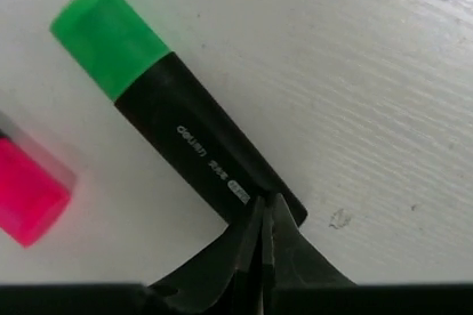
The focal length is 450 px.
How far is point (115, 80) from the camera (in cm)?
14.5
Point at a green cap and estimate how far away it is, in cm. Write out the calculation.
Location: (99, 29)
Opposite edges: (79, 63), (135, 13)
Apparent size = sqrt((135 - 79)^2 + (63 - 13)^2) = 75 px
Physical size ≈ 2.5 cm
Depth = focal length * physical size / apparent size = 450 * 2.5 / 75 = 15.0 cm
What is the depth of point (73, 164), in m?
0.168
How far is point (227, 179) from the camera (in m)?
0.151
